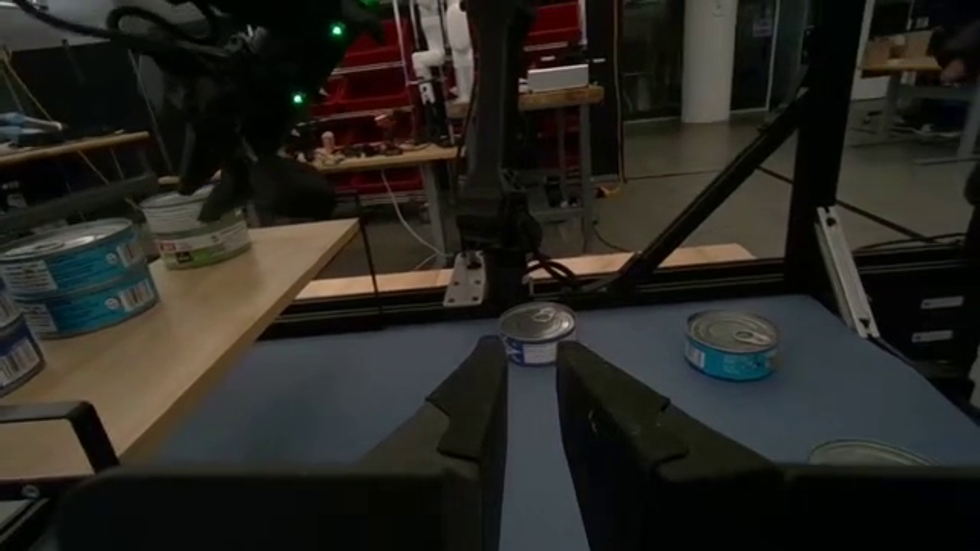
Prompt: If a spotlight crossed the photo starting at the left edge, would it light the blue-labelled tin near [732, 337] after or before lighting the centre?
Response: After.

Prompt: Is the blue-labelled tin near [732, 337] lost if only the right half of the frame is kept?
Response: No.

